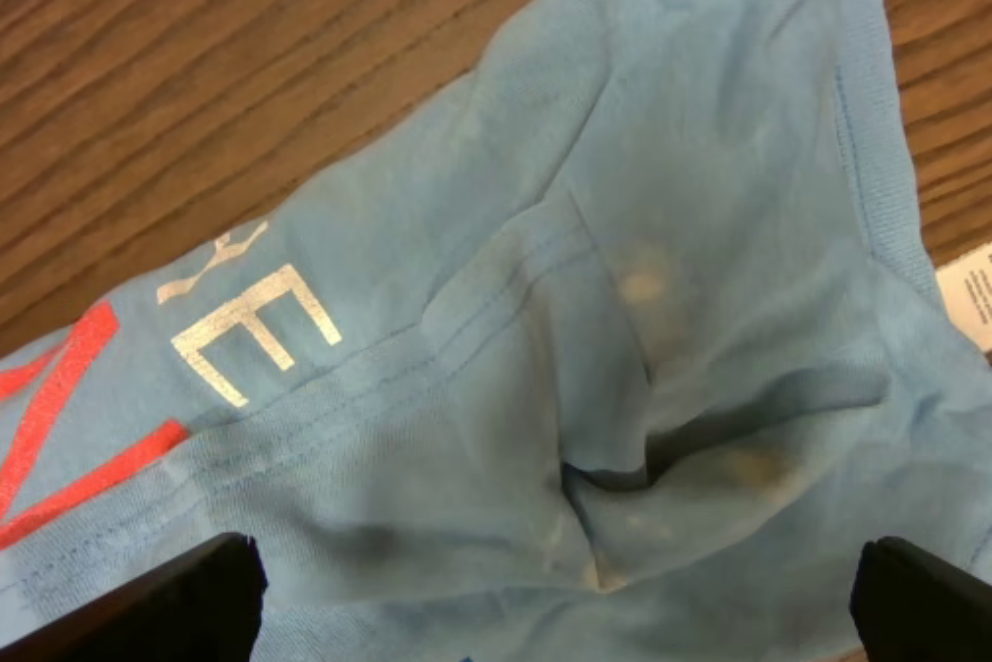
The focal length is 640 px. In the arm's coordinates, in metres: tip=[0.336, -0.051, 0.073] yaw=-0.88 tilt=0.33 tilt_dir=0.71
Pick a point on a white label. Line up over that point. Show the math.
White label: at (985, 281)
Spot straight below the gripper: (560, 452)
Gap right in the picture: about 0.113 m
Gap up in the picture: about 0.041 m
Picture right, in the arm's axes = (cos(yaw), sin(yaw)) = (cos(-0.88), sin(-0.88)) = (0.637, -0.771)
Picture up, in the arm's axes = (-sin(yaw), cos(yaw)) = (0.771, 0.637)
Move = gap right * picture right + gap up * picture up = 0.113 * (0.637, -0.771) + 0.041 * (0.771, 0.637) = (0.104, -0.061) m
New position = tip + move = (0.336, -0.051) + (0.104, -0.061) = (0.440, -0.112) m
Length of the move = sqrt(0.104^2 + (-0.061)^2) = 0.121 m
Lined up to begin with (within 0.02 m)? 0.121 >= 0.02, so no
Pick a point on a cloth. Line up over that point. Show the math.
Cloth: at (560, 386)
Spot straight below the gripper: (560, 452)
Gap right in the picture: about 0.000 m
Gap up in the picture: about 0.016 m
Picture right, in the arm's axes = (cos(yaw), sin(yaw)) = (cos(-0.88), sin(-0.88)) = (0.637, -0.771)
Picture up, in the arm's axes = (-sin(yaw), cos(yaw)) = (0.771, 0.637)
Move = gap right * picture right + gap up * picture up = 0.000 * (0.637, -0.771) + 0.016 * (0.771, 0.637) = (0.012, 0.010) m
New position = tip + move = (0.336, -0.051) + (0.012, 0.010) = (0.348, -0.041) m
Length of the move = sqrt(0.012^2 + 0.010^2) = 0.016 m
Lined up to begin with (within 0.02 m)? 0.016 < 0.02, so yes
